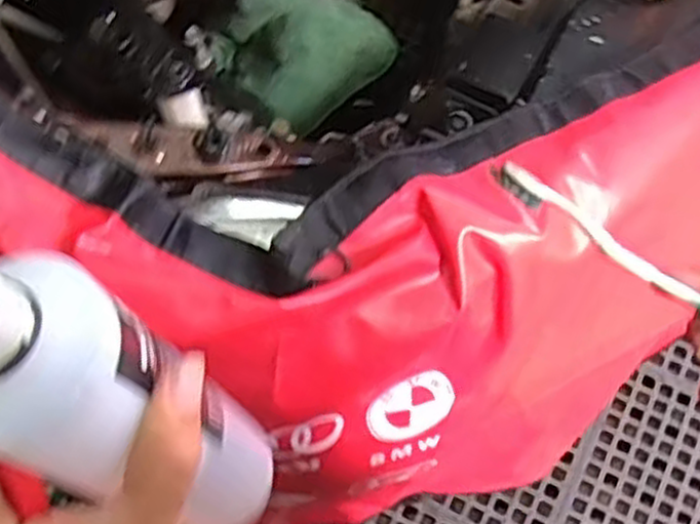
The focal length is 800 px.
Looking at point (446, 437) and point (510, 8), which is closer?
point (446, 437)

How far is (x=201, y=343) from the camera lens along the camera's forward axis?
56.4cm

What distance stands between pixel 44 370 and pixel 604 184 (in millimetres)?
606

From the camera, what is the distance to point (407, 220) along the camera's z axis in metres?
0.639

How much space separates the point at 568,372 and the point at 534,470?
10.71 inches

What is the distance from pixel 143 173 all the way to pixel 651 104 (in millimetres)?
454

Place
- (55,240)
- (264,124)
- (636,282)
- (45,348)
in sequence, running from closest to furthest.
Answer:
(45,348)
(55,240)
(636,282)
(264,124)

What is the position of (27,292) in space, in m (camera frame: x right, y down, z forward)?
(-0.096, 0.009, 0.235)

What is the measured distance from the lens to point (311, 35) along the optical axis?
84.1cm

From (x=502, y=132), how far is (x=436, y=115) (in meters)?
0.108

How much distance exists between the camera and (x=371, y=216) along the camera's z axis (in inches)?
25.15

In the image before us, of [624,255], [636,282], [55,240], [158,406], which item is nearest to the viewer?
[158,406]

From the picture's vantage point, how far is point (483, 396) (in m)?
0.752

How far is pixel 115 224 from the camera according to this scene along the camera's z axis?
579 millimetres

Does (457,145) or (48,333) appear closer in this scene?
(48,333)

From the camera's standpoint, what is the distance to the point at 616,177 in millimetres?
746

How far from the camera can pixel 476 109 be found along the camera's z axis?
0.792 metres

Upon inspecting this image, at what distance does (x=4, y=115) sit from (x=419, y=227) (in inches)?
12.69

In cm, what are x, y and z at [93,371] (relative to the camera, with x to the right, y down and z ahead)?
(-7.7, 3.3, 23.9)

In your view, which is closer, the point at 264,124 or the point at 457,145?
the point at 457,145

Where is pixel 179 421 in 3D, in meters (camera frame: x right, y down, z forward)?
(-0.057, 0.054, 0.267)

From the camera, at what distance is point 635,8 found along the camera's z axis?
826 millimetres

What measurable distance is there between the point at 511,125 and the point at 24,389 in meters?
0.563
